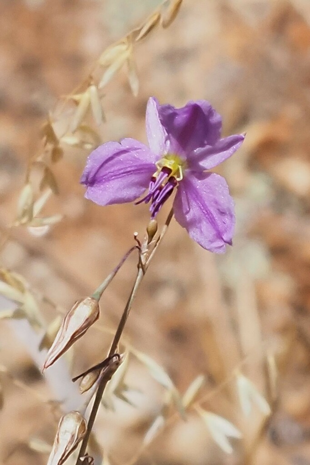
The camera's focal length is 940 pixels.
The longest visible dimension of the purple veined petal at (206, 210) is 1 centimeter.
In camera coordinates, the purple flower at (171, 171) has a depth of 13 centimeters.
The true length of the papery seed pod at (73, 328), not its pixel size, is 1 centimeter.
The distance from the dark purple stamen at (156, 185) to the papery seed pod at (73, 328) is 2 centimeters.
